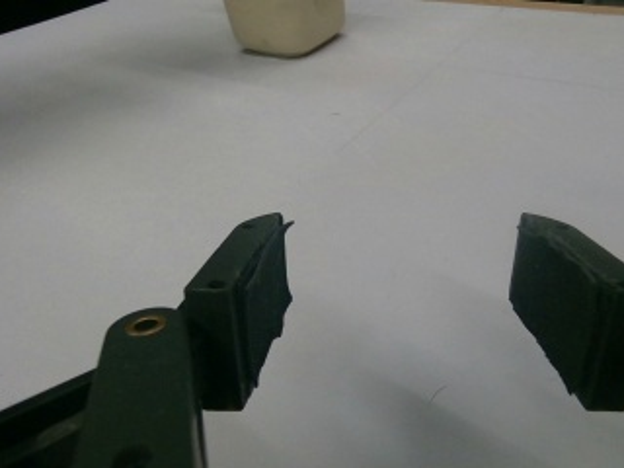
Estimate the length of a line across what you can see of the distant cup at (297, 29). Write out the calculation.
Actual size ≈ 9.1 cm
Opposite edges: (233, 29), (342, 29)
Size in the image = 342 - 233 = 109 px
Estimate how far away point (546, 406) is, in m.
0.125
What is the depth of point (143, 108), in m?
0.302
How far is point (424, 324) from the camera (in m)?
0.149
